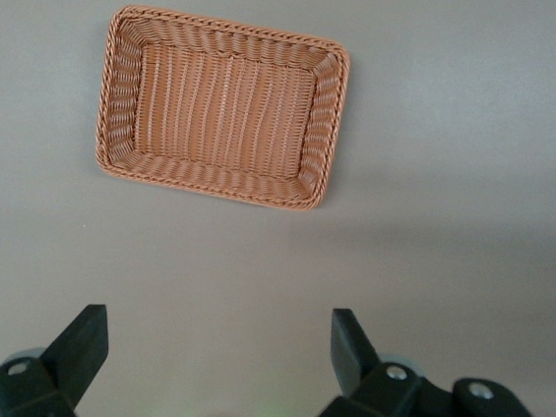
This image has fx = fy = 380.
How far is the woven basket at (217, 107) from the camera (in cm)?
54.4
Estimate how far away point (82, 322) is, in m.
0.13
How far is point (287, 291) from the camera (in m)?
0.65
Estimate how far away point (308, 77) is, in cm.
59.0
